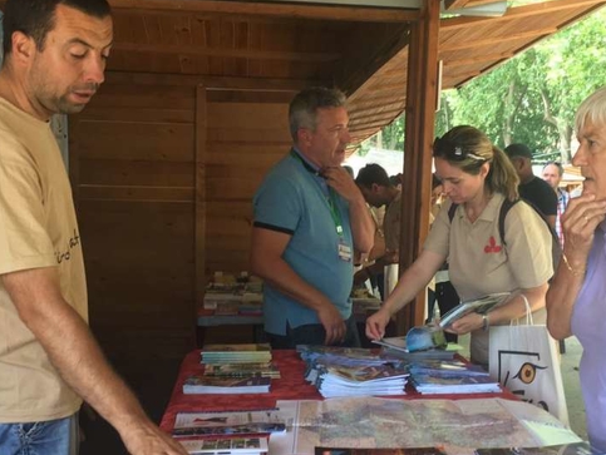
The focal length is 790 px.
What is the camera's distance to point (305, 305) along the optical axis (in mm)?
2962

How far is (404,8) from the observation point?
404 cm

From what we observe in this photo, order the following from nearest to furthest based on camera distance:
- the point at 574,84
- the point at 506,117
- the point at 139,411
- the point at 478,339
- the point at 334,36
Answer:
1. the point at 139,411
2. the point at 478,339
3. the point at 334,36
4. the point at 574,84
5. the point at 506,117

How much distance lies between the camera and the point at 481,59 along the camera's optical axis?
7.17 m

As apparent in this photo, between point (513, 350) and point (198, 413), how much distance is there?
3.36 feet

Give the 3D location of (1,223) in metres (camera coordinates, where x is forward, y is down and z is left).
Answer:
(1.57, -0.01, 0.58)

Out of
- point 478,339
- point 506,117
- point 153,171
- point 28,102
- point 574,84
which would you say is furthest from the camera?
point 506,117

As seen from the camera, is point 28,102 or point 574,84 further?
point 574,84

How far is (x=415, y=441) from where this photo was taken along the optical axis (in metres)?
1.72

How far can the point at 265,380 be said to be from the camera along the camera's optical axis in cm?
226

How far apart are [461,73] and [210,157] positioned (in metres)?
2.73

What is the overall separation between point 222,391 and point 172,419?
0.27m

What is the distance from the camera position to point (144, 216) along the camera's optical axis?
7.17 metres

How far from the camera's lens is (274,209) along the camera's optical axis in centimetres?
298

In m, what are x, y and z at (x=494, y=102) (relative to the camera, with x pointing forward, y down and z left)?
(27.67, -4.42, -6.77)

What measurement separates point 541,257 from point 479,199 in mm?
311

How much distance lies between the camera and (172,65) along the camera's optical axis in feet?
22.7

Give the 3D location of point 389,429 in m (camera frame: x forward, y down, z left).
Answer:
(1.80, 0.47, -0.20)

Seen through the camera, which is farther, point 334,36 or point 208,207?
point 208,207

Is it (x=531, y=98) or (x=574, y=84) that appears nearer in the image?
(x=574, y=84)

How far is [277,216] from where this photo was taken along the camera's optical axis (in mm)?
2972

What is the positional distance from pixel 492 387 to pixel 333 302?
0.98m

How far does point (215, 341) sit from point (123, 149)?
6.13 feet
